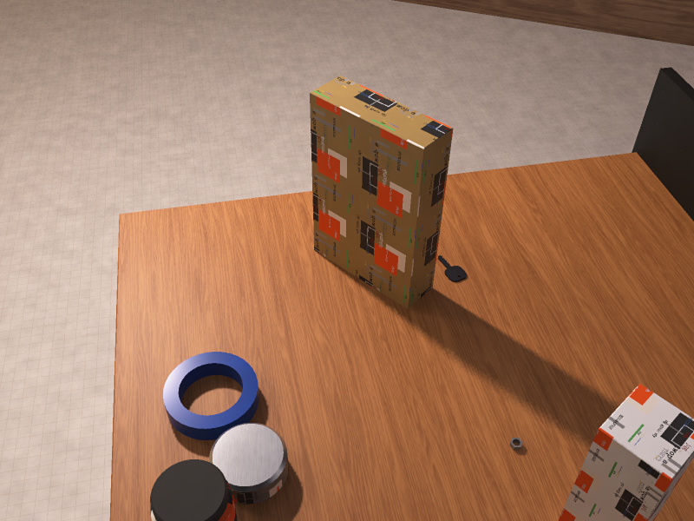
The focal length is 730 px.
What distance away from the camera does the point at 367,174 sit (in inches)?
35.61

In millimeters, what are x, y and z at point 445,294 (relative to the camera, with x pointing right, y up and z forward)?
(137, -48, 1018)

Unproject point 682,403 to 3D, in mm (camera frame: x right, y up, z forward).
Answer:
(408, -174, 891)

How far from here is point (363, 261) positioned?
3.308ft

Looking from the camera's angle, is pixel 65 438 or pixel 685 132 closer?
pixel 685 132

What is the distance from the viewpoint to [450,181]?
1.202 meters

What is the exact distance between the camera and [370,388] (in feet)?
2.960

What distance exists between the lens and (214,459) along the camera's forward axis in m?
0.790

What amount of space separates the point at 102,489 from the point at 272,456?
1111mm

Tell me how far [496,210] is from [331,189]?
0.312 m

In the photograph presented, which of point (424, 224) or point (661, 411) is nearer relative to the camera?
point (661, 411)

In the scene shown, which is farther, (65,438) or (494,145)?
(494,145)

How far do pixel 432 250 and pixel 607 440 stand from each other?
392 mm

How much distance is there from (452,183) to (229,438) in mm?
590

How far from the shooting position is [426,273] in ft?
3.239

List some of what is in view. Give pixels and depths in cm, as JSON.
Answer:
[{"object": "can", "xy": [252, 461], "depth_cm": 78.9}, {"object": "key", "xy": [453, 271], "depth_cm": 104.8}, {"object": "box", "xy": [377, 187], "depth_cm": 90.4}]

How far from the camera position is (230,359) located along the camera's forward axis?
2.959 ft

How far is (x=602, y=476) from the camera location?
0.658 meters
